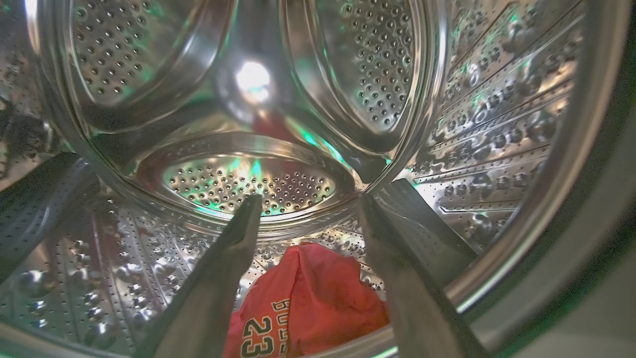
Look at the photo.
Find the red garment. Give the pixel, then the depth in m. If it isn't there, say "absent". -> x=318, y=294, 0.231m
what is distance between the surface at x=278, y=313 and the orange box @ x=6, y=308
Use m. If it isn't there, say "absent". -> absent
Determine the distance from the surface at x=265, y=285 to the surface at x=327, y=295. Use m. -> approximately 0.068m
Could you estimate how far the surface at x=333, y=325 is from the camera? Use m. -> approximately 0.206m
